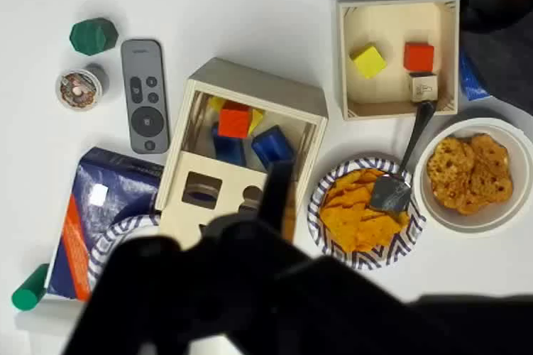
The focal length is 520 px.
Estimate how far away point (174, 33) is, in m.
0.62
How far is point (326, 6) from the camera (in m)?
0.62
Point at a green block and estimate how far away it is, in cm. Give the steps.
Pixel: (92, 37)
Endpoints: (72, 43), (115, 29)
Apparent size = √((115 − 72)² + (43 − 29)²) = 45 px
Actual size ≈ 4.8 cm
Depth = focal length × actual size ÷ apparent size = 520 × 4.8 ÷ 45 = 55.5 cm
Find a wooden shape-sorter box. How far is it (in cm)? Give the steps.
Pixel: (385, 25)
Endpoints: (397, 0), (403, 115)
Apparent size = √((403 − 397)² + (115 − 0)²) = 115 px
Actual size ≈ 13.8 cm
Depth = focal length × actual size ÷ apparent size = 520 × 13.8 ÷ 115 = 62.4 cm
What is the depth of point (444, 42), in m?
0.62
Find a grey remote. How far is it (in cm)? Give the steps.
Pixel: (143, 62)
Endpoints: (140, 39), (150, 153)
Apparent size = √((150 − 140)² + (153 − 39)²) = 114 px
Actual size ≈ 14.0 cm
Depth = focal length × actual size ÷ apparent size = 520 × 14.0 ÷ 114 = 63.9 cm
